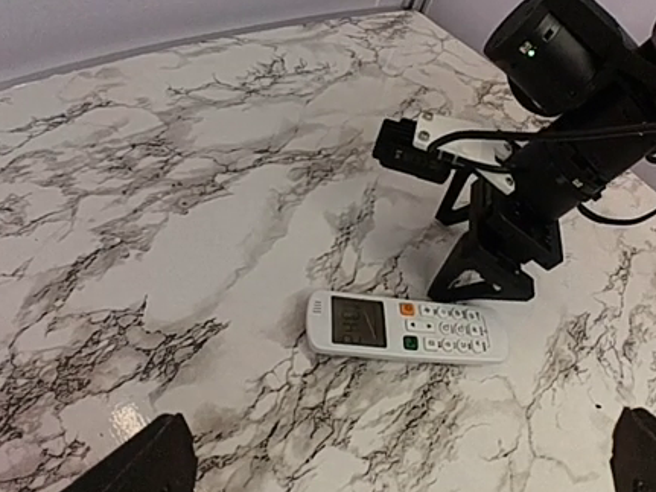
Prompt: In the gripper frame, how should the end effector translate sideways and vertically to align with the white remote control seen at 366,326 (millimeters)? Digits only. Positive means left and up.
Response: (23, -133)

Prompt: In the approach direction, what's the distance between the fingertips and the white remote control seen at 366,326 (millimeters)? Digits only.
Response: 197

